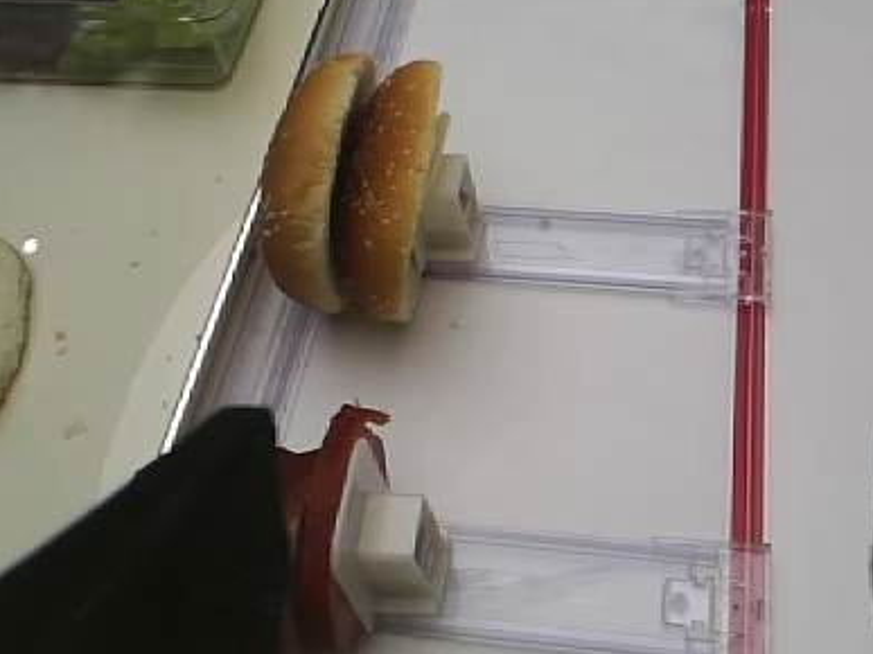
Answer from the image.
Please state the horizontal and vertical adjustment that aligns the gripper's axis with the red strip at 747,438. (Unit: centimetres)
right by 5.7; down by 13.9

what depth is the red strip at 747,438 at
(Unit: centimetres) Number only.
36.8

